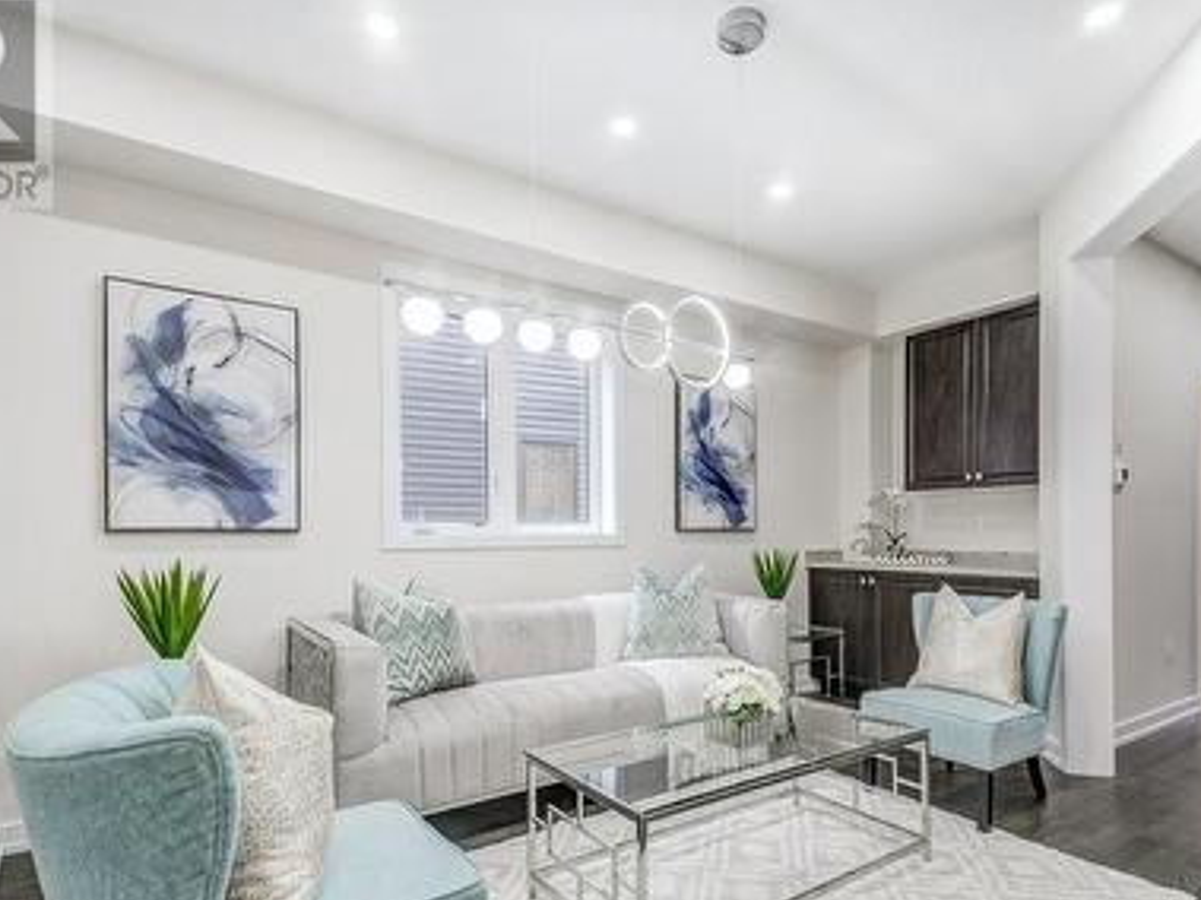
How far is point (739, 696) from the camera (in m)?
2.72
